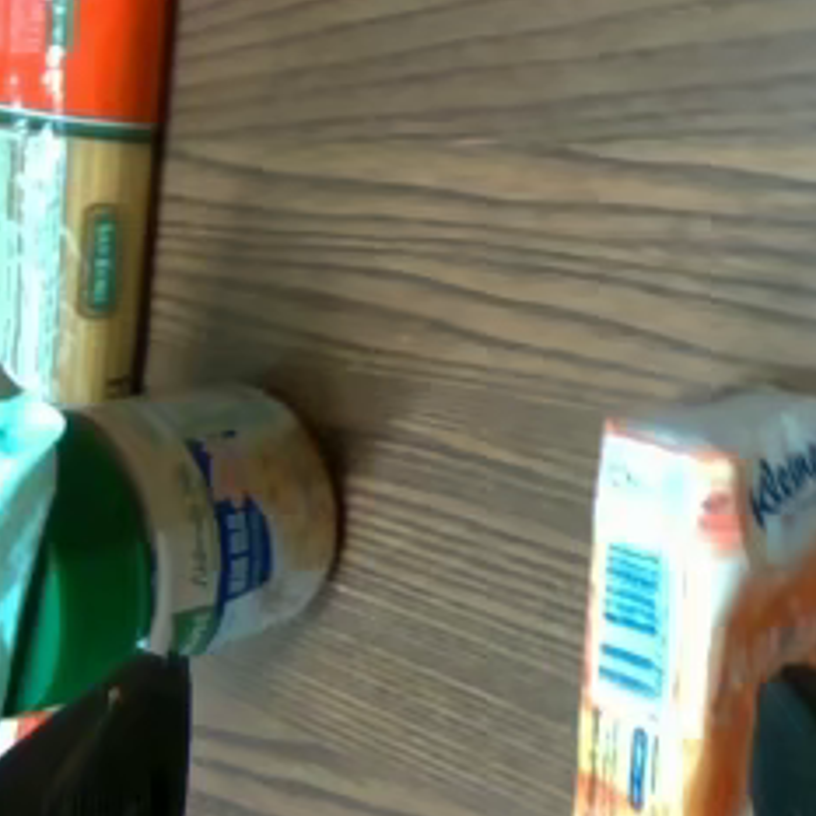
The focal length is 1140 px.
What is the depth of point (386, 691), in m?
0.292
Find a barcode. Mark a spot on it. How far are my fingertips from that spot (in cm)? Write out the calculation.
Where the fingertips would meet: pixel (474, 717), depth ≈ 9.5 cm
Barcode: pixel (632, 653), depth ≈ 18.3 cm
Ahead = object depth - fingertip depth = 18.3 - 9.5 = 8.8 cm
Right of the fingertips ≈ 2.5 cm
Down from the fingertips ≈ 2.2 cm
Straight-line distance = √(ahead² + right² + down²) = √(8.8² + 2.5² + 2.2²) = 9.4 cm
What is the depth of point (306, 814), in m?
0.315
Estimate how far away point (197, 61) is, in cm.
32.2
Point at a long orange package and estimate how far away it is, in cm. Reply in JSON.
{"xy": [723, 481], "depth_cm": 17.3}
